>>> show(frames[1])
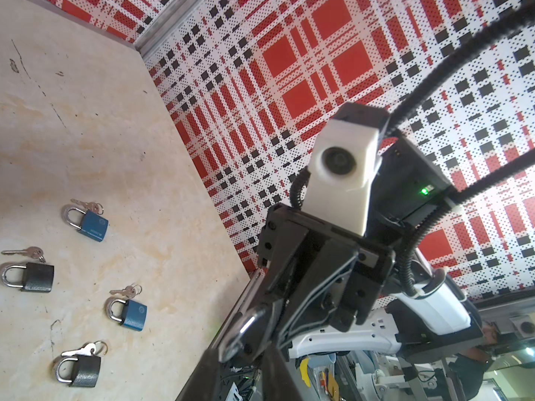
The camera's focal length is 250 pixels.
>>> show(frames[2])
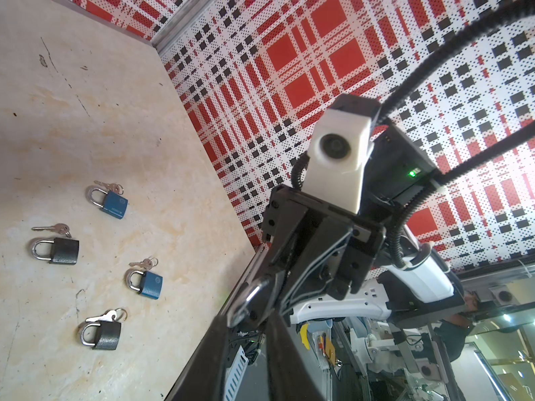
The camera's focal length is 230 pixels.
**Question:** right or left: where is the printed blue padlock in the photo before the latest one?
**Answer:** left

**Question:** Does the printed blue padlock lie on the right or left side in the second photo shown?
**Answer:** left

